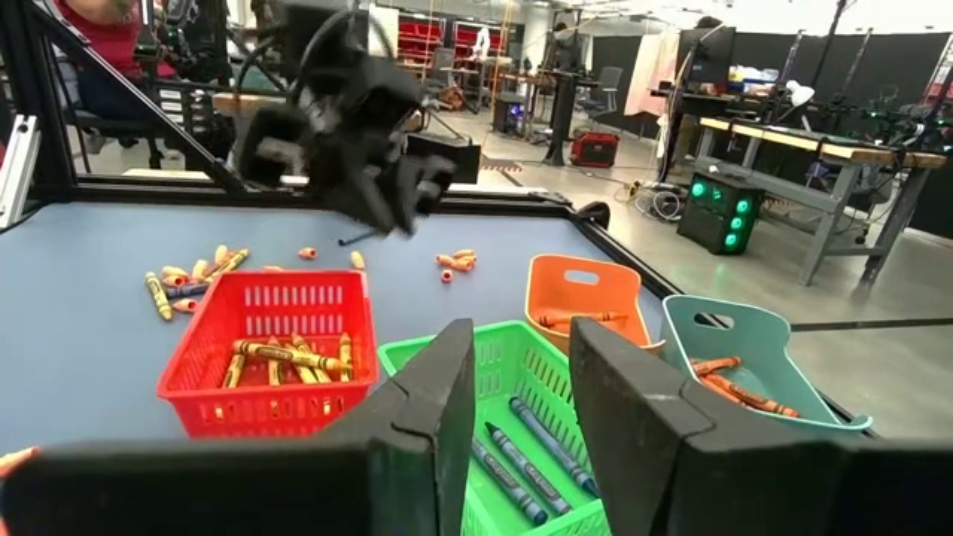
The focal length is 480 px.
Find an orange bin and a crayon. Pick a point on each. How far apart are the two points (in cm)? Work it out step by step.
Orange bin: at (577, 285), depth: about 47.8 cm
Crayon: at (501, 439), depth: about 30.6 cm
Gap across the image: about 12.6 cm
Depth gap = 47.8 - 30.6 = 17.2 cm
Distance = sqrt(gap across the image^2 + depth gap^2) = sqrt(12.6^2 + 17.2^2) = 21.3 cm
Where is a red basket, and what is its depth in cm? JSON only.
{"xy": [259, 304], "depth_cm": 38.3}
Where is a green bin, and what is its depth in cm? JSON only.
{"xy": [521, 365], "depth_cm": 34.7}
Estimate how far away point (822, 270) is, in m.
3.584
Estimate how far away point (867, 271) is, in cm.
351.2
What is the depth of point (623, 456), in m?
0.077
